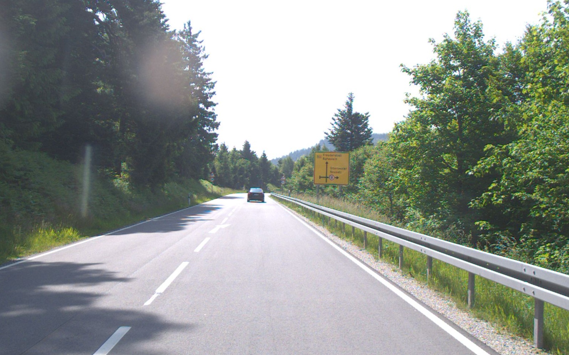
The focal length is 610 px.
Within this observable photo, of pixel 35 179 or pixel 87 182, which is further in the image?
pixel 87 182

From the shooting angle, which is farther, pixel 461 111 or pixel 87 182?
pixel 87 182

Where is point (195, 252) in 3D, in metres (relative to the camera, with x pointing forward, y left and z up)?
(14.15, 2.07, -1.66)

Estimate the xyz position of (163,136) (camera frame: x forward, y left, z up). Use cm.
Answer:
(4781, 952, 311)

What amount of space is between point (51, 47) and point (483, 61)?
2405 cm

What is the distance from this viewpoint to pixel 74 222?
23.2m

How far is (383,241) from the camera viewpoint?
46.9 ft

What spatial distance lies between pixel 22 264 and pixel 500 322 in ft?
31.1

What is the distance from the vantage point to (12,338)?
6032 millimetres

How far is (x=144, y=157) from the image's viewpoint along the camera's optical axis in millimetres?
44255

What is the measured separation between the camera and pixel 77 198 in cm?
2640

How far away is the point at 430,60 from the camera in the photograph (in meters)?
28.5

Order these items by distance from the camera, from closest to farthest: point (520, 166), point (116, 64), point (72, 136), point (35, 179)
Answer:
point (520, 166)
point (35, 179)
point (72, 136)
point (116, 64)

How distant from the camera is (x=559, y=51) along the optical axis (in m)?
17.3

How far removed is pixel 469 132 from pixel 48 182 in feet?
59.4

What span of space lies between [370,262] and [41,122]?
22.0 m

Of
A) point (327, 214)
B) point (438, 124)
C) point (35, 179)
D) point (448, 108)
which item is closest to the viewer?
point (35, 179)

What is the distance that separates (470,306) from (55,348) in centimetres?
509

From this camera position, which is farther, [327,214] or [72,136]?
[72,136]

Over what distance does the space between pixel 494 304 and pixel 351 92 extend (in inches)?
2677

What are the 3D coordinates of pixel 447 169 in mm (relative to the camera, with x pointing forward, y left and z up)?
(29426, -7821, 364)

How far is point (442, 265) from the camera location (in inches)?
423

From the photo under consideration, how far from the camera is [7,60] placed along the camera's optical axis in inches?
831
